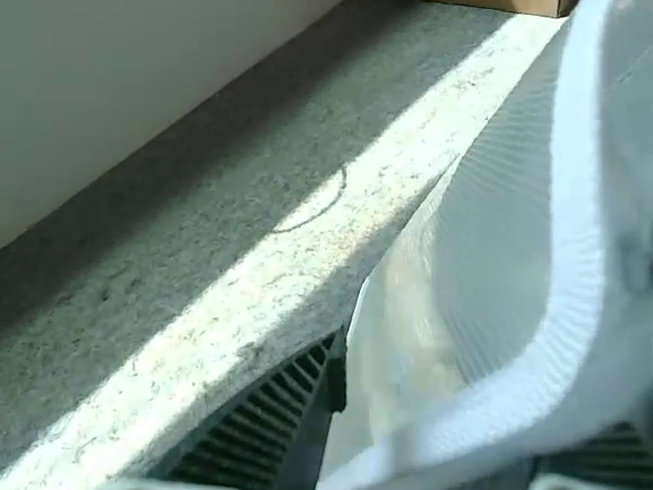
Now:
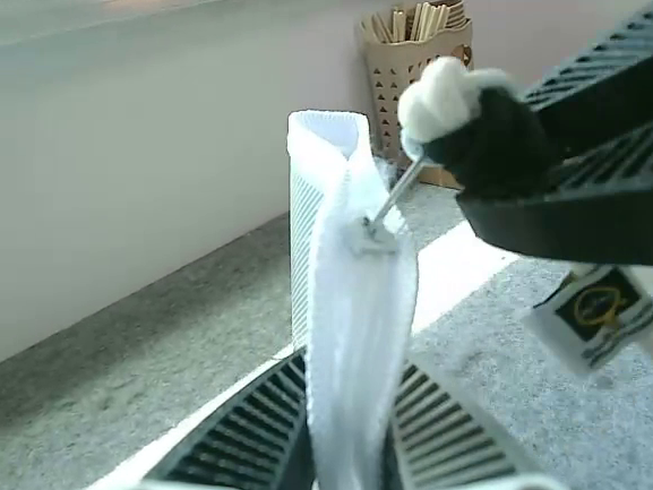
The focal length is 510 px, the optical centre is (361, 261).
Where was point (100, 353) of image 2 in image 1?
[89, 240]
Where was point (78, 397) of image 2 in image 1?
[74, 290]
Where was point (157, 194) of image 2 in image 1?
[111, 49]
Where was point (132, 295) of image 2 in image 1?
[112, 171]
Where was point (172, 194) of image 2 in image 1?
[129, 46]
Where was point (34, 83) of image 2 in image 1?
out of view
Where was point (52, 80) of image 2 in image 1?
out of view
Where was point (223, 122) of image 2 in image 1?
out of view
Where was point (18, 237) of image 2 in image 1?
out of view
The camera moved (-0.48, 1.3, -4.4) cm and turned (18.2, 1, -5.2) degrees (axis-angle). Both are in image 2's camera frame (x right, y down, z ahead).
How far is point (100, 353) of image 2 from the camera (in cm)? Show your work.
In image 1: (89, 240)
Lens distortion: small
Corrected for the turn = (89, 240) rotated by (-18.2, -1, 5.2) degrees = (64, 379)
Shift in x = 64 - 100 = -36 px
Pixels from centre = 64 - 361 = -297 px
Depth = (focal length × move right - pixels from centre × move ahead) / shift = (510 × (-0.48) - (-297) × (-4.4)) / (-36) = (-244.8 - 1306.8) / (-36) = -1551.6 / (-36) = 43.1 cm
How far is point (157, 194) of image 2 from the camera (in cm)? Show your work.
In image 1: (111, 49)
Lens distortion: small
Corrected for the turn = (111, 49) rotated by (-18.2, -1, 5.2) degrees = (132, 201)
Shift in x = 132 - 157 = -25 px
Pixels from centre = 132 - 361 = -229 px
Depth = (focal length × move right - pixels from centre × move ahead) / shift = (510 × (-0.48) - (-229) × (-4.4)) / (-25) = (-244.8 - 1007.6) / (-25) = -1252.4 / (-25) = 50.1 cm
